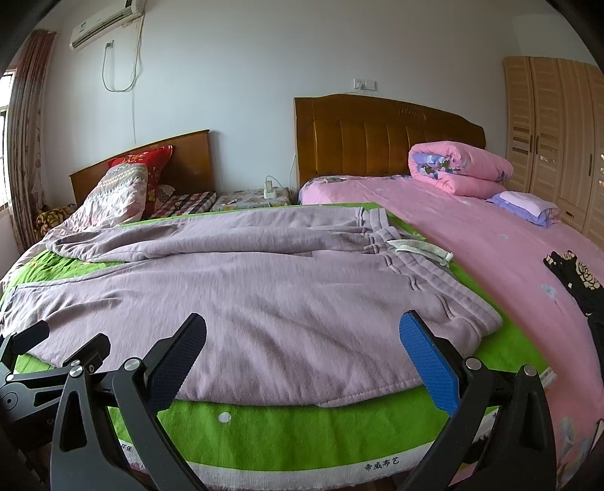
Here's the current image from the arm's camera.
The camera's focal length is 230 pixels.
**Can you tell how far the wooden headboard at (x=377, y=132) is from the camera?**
144.5 cm

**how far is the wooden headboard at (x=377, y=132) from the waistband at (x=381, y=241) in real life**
143.7 cm

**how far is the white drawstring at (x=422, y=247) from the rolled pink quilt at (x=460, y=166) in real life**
111.9 cm

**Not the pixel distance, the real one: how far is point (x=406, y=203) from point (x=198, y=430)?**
101.9 cm

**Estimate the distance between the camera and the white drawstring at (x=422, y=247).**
32.2 cm

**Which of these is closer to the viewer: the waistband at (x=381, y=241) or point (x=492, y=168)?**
The waistband at (x=381, y=241)

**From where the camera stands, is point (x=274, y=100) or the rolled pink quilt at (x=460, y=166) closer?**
The rolled pink quilt at (x=460, y=166)

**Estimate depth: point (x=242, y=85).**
131.4 cm

